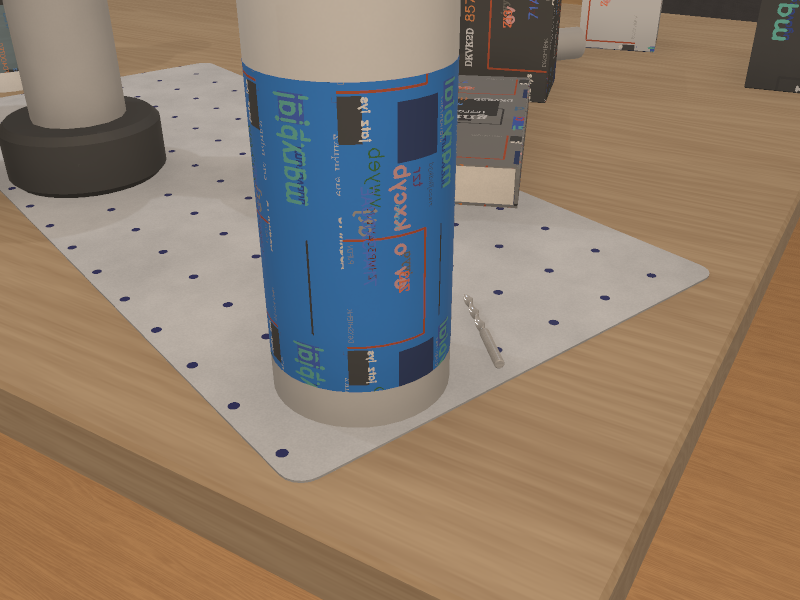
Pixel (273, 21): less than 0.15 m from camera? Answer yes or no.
no
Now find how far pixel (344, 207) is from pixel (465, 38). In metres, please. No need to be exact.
about 0.41 m
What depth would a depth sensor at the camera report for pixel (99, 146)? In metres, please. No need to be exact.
about 0.45 m
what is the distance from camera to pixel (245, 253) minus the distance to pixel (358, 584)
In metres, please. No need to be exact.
about 0.16 m
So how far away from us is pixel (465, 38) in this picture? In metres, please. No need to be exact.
about 0.61 m
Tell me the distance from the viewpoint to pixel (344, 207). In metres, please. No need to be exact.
about 0.24 m
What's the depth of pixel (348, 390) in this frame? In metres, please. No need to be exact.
about 0.27 m
